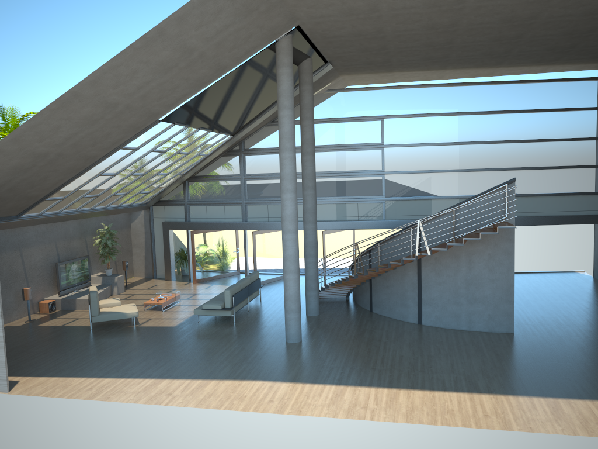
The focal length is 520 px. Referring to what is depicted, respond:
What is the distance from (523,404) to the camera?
27.8ft

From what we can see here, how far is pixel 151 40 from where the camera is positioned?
8.57 meters

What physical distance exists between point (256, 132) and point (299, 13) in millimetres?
7951

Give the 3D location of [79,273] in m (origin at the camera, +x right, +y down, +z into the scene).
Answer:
(-7.17, 1.60, 16.94)

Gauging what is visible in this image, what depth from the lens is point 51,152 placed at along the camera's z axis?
1072 cm

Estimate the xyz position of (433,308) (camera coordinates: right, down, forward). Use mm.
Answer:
(3337, 2092, 12839)

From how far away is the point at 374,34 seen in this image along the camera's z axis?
12.3 m

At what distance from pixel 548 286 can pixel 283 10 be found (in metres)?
12.5

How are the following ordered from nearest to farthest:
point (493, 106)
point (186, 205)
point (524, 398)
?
point (524, 398) → point (493, 106) → point (186, 205)

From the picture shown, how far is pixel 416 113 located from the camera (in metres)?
17.2

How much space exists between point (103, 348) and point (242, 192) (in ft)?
26.6

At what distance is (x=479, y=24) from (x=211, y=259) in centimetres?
1240

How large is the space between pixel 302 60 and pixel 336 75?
12.2ft

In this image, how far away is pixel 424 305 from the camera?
13.0 meters

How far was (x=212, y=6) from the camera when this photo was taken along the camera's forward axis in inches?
338

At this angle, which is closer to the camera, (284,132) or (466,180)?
(284,132)

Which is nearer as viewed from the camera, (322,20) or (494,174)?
(322,20)

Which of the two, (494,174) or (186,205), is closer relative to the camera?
(494,174)

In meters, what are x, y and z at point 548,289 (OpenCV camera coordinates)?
(7.96, 2.06, 16.55)

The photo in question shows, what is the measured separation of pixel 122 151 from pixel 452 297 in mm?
8835

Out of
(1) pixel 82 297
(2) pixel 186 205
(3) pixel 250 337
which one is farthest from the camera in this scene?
(2) pixel 186 205

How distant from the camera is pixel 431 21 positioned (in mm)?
11372

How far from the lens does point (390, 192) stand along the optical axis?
1752 cm
